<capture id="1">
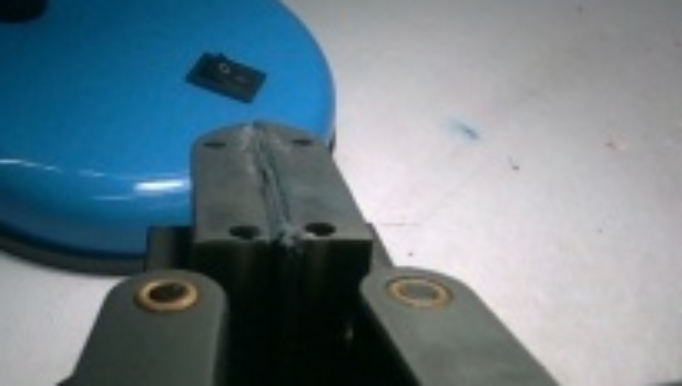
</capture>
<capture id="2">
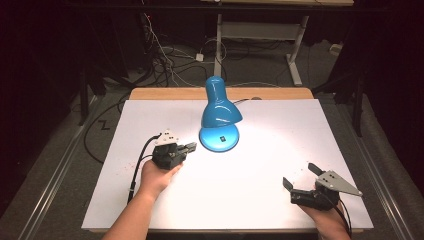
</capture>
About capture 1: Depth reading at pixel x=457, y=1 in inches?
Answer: Roughly 13.6 inches.
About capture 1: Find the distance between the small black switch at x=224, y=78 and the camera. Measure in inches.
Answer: Roughly 8.7 inches.
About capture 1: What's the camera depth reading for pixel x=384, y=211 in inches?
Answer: Roughly 9.3 inches.
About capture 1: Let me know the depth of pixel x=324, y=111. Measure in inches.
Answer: Roughly 9.0 inches.
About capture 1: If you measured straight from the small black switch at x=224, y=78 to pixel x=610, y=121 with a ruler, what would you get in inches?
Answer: Roughly 6.5 inches.
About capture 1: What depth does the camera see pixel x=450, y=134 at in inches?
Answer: Roughly 10.8 inches.
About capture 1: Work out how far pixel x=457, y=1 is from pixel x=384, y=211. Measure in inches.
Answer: Roughly 5.8 inches.
